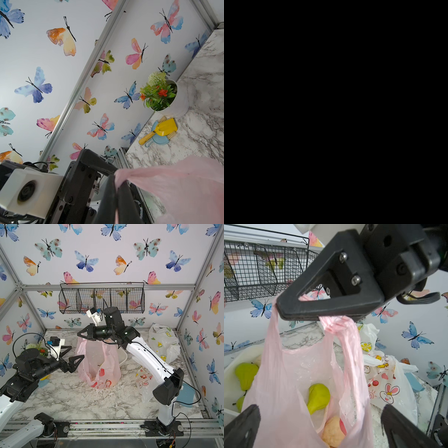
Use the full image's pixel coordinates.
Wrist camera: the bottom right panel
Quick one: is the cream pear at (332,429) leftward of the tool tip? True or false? False.
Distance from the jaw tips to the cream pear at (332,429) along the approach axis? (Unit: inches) 5.4 inches.
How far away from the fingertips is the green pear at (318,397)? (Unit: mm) 318 millimetres.
